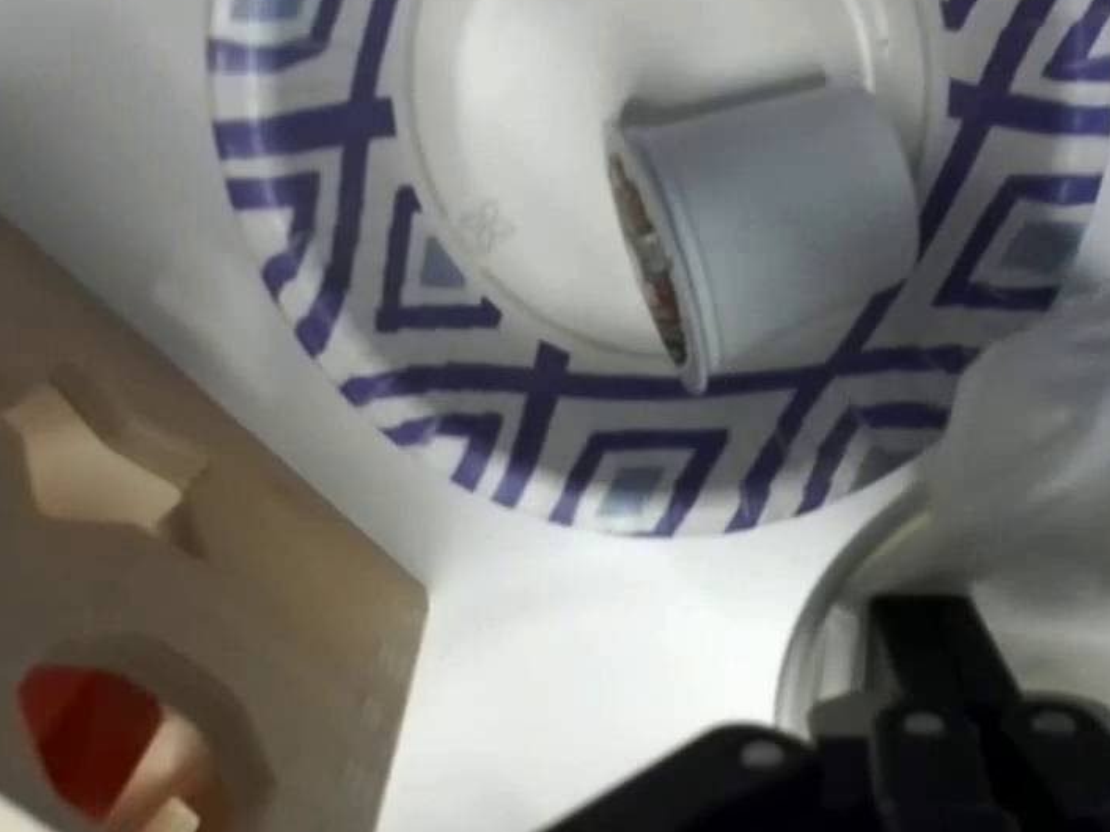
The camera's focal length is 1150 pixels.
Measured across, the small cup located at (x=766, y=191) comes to 49 mm.
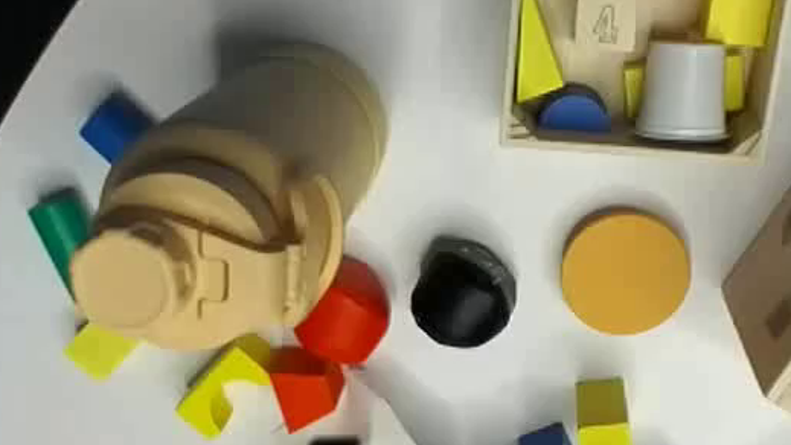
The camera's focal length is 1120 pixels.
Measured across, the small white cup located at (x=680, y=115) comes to 39 mm.
